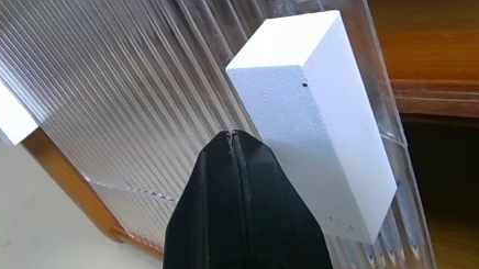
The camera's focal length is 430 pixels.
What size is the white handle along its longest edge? ~5.4 cm
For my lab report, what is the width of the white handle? ~2.3 cm
